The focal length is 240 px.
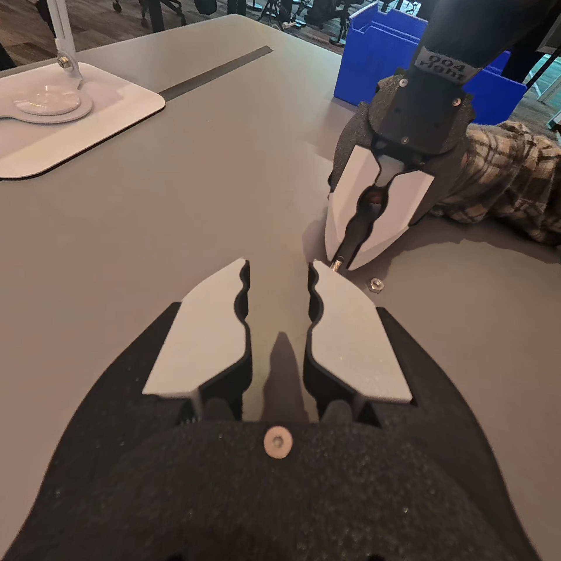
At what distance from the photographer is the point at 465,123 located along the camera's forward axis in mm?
171

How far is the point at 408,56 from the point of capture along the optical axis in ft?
1.194

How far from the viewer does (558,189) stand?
27.1 centimetres

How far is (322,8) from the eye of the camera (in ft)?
10.588

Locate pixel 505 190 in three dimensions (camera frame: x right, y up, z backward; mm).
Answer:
(268, 107, -281)

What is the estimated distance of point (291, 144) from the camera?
1.107 feet

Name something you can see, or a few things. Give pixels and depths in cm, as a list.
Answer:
- plaid sleeve (500, 188): 26.2 cm
- table (182, 212): 23.7 cm
- bolt (337, 263): 20.7 cm
- loose hex nut (375, 284): 23.4 cm
- blue bin (394, 60): 37.4 cm

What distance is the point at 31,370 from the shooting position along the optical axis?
0.489 ft

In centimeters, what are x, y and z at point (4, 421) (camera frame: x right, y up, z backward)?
(-15.8, -8.1, -13.4)

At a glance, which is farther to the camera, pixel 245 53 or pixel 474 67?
pixel 245 53

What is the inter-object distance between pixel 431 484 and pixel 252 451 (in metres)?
0.034

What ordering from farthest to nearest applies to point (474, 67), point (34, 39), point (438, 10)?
point (34, 39), point (474, 67), point (438, 10)

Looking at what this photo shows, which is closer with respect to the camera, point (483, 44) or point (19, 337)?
point (483, 44)

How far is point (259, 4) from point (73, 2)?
7.758ft

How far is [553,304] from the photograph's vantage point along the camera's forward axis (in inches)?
10.36

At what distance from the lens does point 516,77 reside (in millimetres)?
1291

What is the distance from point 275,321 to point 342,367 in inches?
5.03

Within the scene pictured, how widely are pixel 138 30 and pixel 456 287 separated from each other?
3.461m
